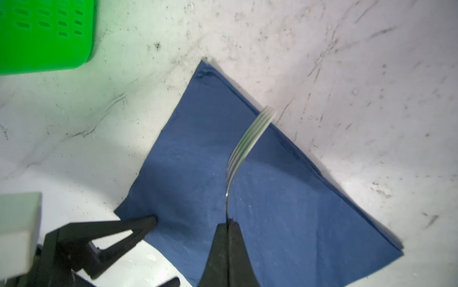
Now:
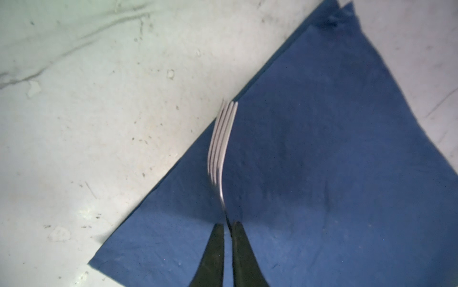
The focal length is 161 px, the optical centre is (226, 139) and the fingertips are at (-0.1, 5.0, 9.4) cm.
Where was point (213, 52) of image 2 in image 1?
[151, 108]
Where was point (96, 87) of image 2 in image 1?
[112, 132]
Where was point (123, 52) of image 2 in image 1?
[119, 114]
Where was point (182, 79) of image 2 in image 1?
[142, 123]
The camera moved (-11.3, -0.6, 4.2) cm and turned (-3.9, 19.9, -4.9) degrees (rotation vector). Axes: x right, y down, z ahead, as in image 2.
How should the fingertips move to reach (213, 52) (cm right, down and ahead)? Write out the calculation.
Same point in image 1: (151, 108)
Lens distortion: small
Corrected for the turn = (151, 108) rotated by (3.9, -19.9, 4.9) degrees = (68, 75)
Disparity in x = 68 - 213 = -145 px
Pixels from centre = 68 - 226 = -158 px
Depth = (focal length * move right - pixels from centre * move ahead) / disparity = (161 * (-11.3) - (-158) * 4.2) / (-145) = (-1819.3 - (-663.6)) / (-145) = -1155.7 / (-145) = 8.0 cm
Right of the camera ≈ -0.6 cm
Down from the camera ≈ -4.0 cm
From the fingertips = (right, down, depth) - fingertips = (-0.6, -4.0, 8.0) - (-0.1, 5.0, 9.4) = (-0.5, -9.0, -1.4) cm
Would closing now pinch that exact spot? no
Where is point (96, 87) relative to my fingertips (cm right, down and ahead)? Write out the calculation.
Same point in image 1: (112, 132)
Lens distortion: small
Corrected for the turn = (112, 132) rotated by (3.9, -19.9, 4.9) degrees = (-5, 98)
Disparity in x = -5 - 96 = -101 px
Pixels from centre = -5 - 226 = -231 px
Depth = (focal length * move right - pixels from centre * move ahead) / disparity = (161 * (-11.3) - (-231) * 4.2) / (-101) = (-1819.3 - (-970.2)) / (-101) = -849.1 / (-101) = 8.4 cm
Right of the camera ≈ -6.8 cm
Down from the camera ≈ -2.5 cm
From the fingertips = (right, down, depth) - fingertips = (-6.8, -2.5, 8.4) - (-0.1, 5.0, 9.4) = (-6.7, -7.5, -1.0) cm
Would closing now pinch that exact spot? no
